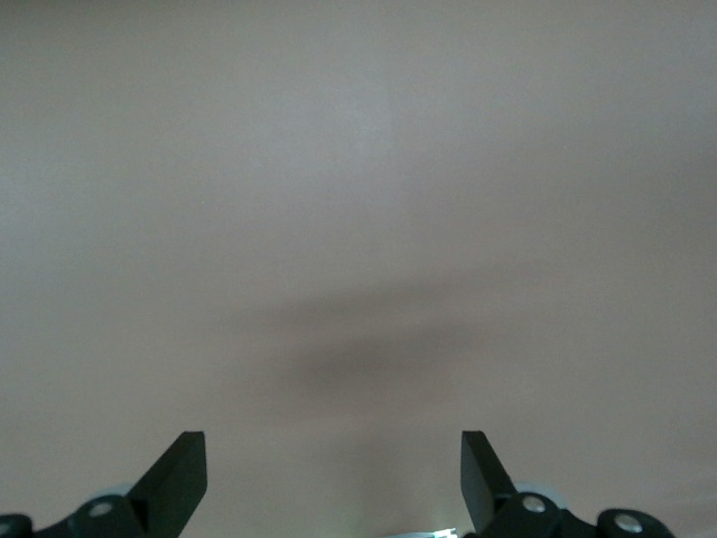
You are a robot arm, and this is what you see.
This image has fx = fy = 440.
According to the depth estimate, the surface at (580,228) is 0.585 m from the camera.
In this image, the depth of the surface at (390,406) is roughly 0.633 m.
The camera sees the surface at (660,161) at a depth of 0.568 m.
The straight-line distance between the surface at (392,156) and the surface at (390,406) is 0.353 m.
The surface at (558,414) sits 0.630 m from the camera.
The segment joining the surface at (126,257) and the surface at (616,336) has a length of 0.695 m.
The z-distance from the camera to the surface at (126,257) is 0.594 m.
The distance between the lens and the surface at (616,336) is 0.611 m.
